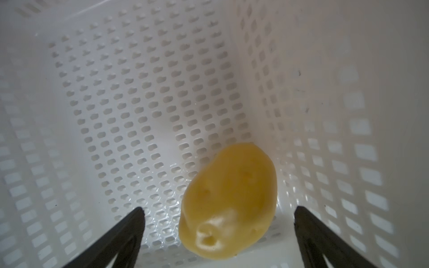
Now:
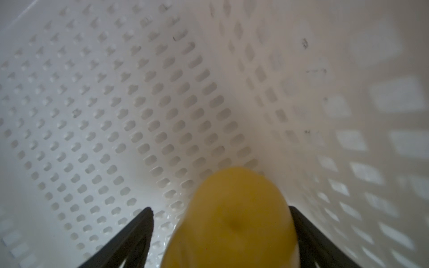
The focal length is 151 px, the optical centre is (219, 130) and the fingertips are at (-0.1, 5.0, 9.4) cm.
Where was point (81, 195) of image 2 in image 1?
[117, 144]
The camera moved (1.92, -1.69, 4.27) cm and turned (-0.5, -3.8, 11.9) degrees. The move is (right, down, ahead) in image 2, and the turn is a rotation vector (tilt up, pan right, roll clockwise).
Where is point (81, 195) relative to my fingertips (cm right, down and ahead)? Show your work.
Same point in image 1: (117, 144)
Lens distortion: small
Without the rotation = (117, 144) rotated by (0.5, 3.8, -11.9) degrees = (136, 161)
Shift in x = 136 - 81 = 55 px
Pixels from centre = 136 - 219 = -83 px
Depth = (focal length · move right - pixels from centre · move ahead) / shift = (151 · 1.92 - (-83) · 4.27) / 55 = (289.92 - (-354.41)) / 55 = 644.33 / 55 = 11.7 cm
Right of the camera ≈ -10.8 cm
Down from the camera ≈ 4.8 cm
From the fingertips = (right, down, depth) - fingertips = (-10.8, 4.8, 11.7) - (-0.1, 5.0, 9.4) = (-10.7, -0.2, 2.3) cm
Between the fingers? no
